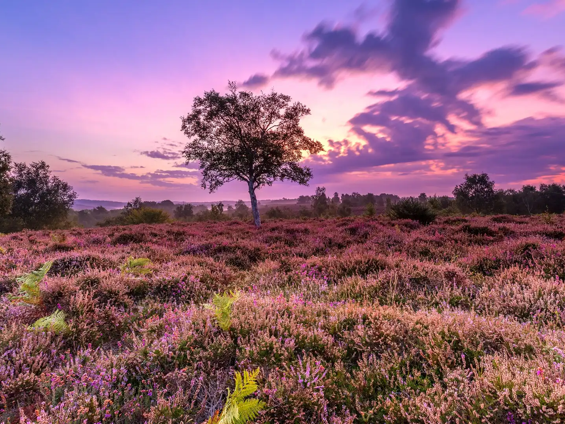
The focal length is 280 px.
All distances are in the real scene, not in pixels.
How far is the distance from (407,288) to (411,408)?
140 inches

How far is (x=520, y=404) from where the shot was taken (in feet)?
6.95

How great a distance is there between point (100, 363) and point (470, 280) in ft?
21.2

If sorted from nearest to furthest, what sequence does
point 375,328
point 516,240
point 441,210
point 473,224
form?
point 375,328 → point 516,240 → point 473,224 → point 441,210

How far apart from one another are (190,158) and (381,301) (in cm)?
1676

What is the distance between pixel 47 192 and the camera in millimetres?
46263

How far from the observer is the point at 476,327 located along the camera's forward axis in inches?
137

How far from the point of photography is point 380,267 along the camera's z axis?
700cm

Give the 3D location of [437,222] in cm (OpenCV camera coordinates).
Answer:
(876, 59, 1609)

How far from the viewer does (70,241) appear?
11281 mm

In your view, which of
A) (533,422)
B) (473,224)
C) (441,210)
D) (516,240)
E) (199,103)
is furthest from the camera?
(441,210)

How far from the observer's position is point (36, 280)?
15.6 ft

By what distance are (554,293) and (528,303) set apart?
2.63 ft

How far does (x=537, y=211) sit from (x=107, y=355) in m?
96.9

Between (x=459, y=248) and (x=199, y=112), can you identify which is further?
(x=199, y=112)

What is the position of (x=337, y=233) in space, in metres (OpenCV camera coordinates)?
(2.48, 0.96, 12.86)

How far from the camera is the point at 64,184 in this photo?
159 feet

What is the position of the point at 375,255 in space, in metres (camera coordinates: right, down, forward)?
(2.51, 1.18, 7.68)

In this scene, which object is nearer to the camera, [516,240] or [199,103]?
[516,240]

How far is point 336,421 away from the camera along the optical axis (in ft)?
7.45

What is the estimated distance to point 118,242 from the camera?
11.9 m

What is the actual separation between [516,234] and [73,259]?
579 inches
